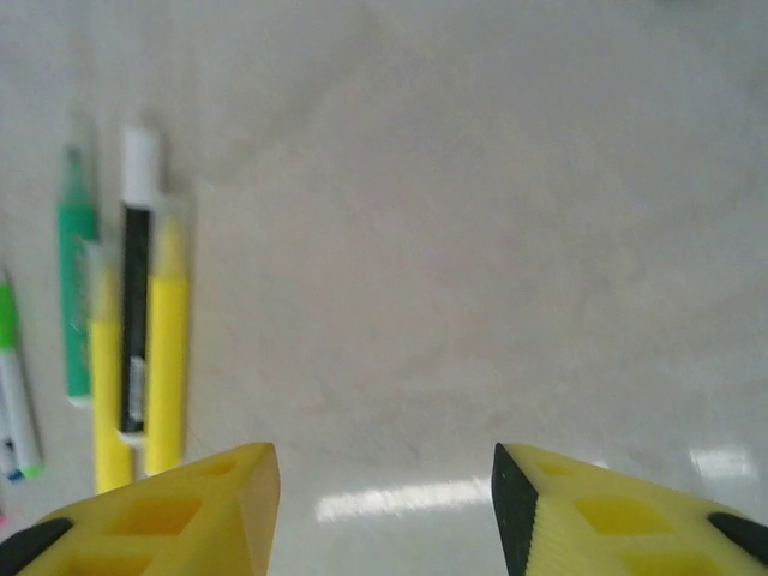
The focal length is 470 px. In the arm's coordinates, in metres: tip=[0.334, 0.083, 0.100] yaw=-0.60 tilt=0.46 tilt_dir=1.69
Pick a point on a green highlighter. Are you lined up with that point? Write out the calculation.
Green highlighter: at (78, 216)
Spot straight below the gripper: (458, 357)
Error right in the image: about -0.172 m
Error up in the image: about 0.056 m
Image right, in the arm's axes = (cos(yaw), sin(yaw)) = (cos(-0.60), sin(-0.60)) = (0.825, -0.565)
Image up, in the arm's axes = (-sin(yaw), cos(yaw)) = (0.565, 0.825)
Move = error right * image right + error up * image up = -0.172 * (0.825, -0.565) + 0.056 * (0.565, 0.825) = (-0.110, 0.143) m
Target = tip + move = (0.334, 0.083) + (-0.110, 0.143) = (0.224, 0.226) m
Distance to move = sqrt((-0.110)^2 + 0.143^2) = 0.180 m
Lined up (within 0.02 m)? 0.180 >= 0.02, so no
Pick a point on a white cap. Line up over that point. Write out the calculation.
White cap: at (142, 155)
Spot straight below the gripper: (458, 357)
Error right in the image: about -0.134 m
Error up in the image: about 0.081 m
Image right, in the arm's axes = (cos(yaw), sin(yaw)) = (cos(-0.60), sin(-0.60)) = (0.825, -0.565)
Image up, in the arm's axes = (-sin(yaw), cos(yaw)) = (0.565, 0.825)
Move = error right * image right + error up * image up = -0.134 * (0.825, -0.565) + 0.081 * (0.565, 0.825) = (-0.065, 0.143) m
Target = tip + move = (0.334, 0.083) + (-0.065, 0.143) = (0.269, 0.226) m
Distance to move = sqrt((-0.065)^2 + 0.143^2) = 0.157 m
Lined up already (within 0.02 m)? 0.157 >= 0.02, so no
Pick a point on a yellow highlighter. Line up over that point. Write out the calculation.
Yellow highlighter: at (169, 285)
Spot straight below the gripper: (458, 357)
Error right in the image: about -0.122 m
Error up in the image: about 0.026 m
Image right, in the arm's axes = (cos(yaw), sin(yaw)) = (cos(-0.60), sin(-0.60)) = (0.825, -0.565)
Image up, in the arm's axes = (-sin(yaw), cos(yaw)) = (0.565, 0.825)
Move = error right * image right + error up * image up = -0.122 * (0.825, -0.565) + 0.026 * (0.565, 0.825) = (-0.086, 0.090) m
Target = tip + move = (0.334, 0.083) + (-0.086, 0.090) = (0.248, 0.173) m
Distance to move = sqrt((-0.086)^2 + 0.090^2) = 0.124 m
Lined up already (within 0.02 m)? 0.124 >= 0.02, so no
